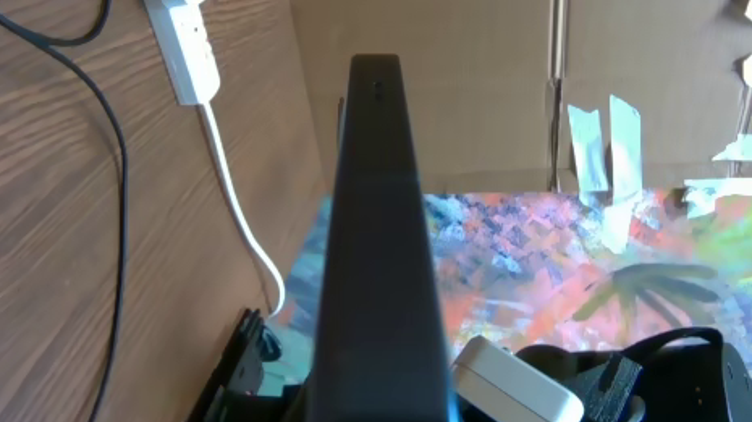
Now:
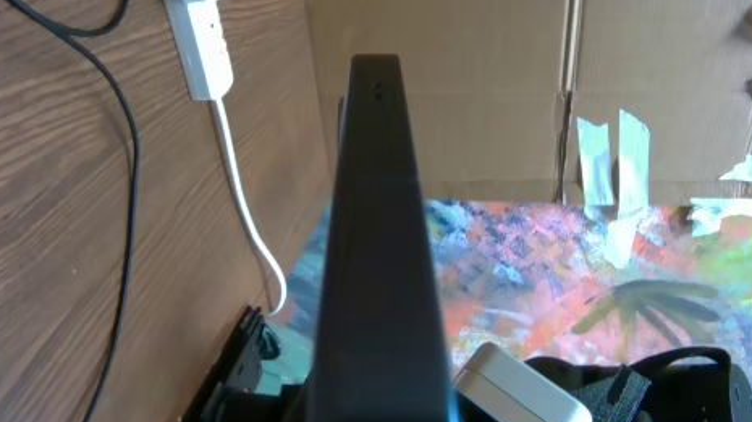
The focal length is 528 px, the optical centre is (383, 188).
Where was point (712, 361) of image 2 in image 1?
[705, 341]
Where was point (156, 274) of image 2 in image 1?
[151, 281]
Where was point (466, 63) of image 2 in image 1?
[454, 56]
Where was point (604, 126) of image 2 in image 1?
[594, 113]
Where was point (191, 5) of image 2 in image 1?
[173, 10]
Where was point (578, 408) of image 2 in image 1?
[569, 397]
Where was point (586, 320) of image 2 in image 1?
[586, 307]
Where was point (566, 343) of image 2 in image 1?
[568, 330]
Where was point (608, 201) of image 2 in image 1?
[603, 187]
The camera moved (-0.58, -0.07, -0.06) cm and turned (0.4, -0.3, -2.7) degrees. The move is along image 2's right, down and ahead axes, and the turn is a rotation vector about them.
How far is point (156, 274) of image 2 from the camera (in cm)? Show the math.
Match in image 1: (151, 281)
Lens distortion: small
With the camera's turn undone = (151, 281) rotated by (-0.4, 0.3, 2.7) degrees = (150, 274)
Disparity in x = 150 - 156 = -6 px, too small to triangulate
Depth ≈ 49.8 cm
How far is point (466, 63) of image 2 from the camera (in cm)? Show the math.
Match in image 1: (454, 56)
Lens distortion: small
With the camera's turn undone = (454, 56) rotated by (-0.4, 0.3, 2.7) degrees = (463, 63)
Disparity in x = 463 - 466 = -3 px, too small to triangulate
Depth ≈ 89.1 cm
